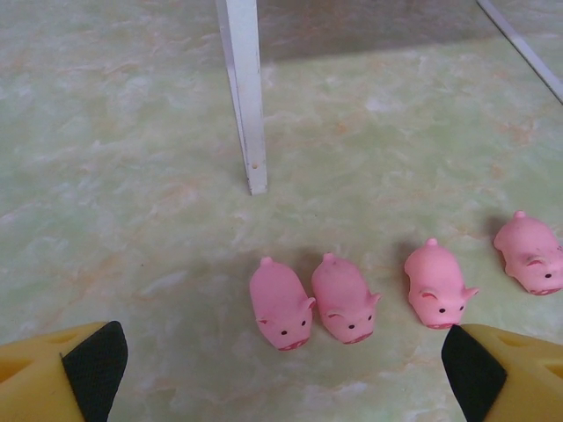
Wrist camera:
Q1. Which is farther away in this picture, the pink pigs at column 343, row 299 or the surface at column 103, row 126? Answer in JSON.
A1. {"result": "surface at column 103, row 126"}

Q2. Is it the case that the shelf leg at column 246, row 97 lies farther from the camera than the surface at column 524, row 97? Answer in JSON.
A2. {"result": false}

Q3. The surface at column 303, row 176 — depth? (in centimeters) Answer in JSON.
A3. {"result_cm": 25.5}

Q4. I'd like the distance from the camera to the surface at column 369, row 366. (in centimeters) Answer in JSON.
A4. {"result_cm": 19.1}

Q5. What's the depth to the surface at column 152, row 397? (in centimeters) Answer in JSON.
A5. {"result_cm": 18.1}

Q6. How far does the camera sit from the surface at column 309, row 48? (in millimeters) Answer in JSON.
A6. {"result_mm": 331}

